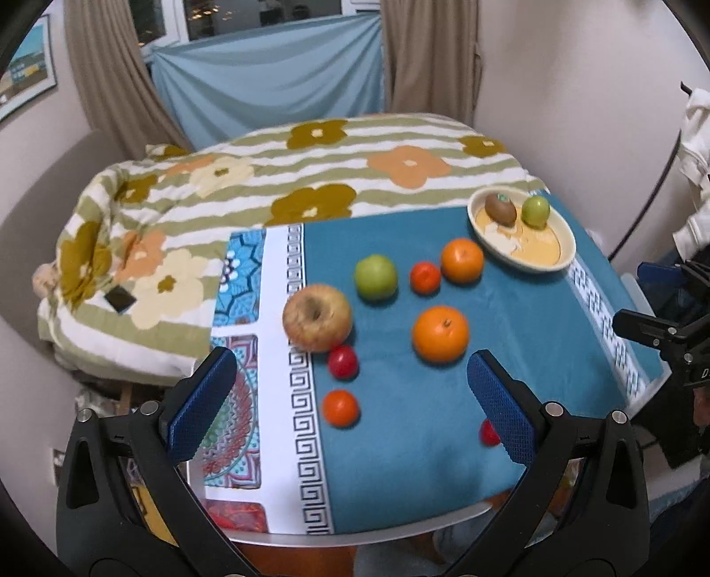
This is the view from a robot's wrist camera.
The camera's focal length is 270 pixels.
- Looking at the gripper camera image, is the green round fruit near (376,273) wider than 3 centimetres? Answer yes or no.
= yes
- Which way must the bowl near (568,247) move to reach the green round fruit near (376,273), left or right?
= left
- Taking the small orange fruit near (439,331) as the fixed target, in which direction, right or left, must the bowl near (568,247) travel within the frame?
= left
